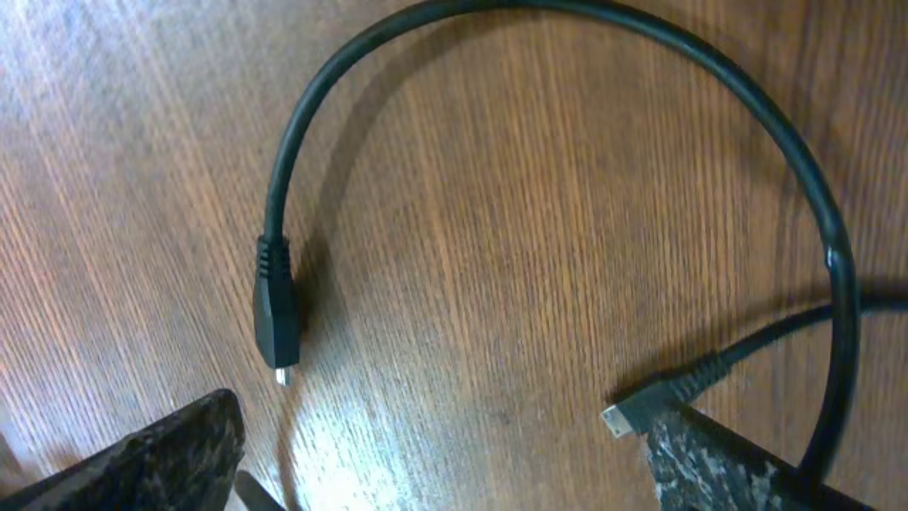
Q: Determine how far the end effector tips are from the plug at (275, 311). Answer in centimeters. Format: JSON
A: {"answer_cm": 8.2}
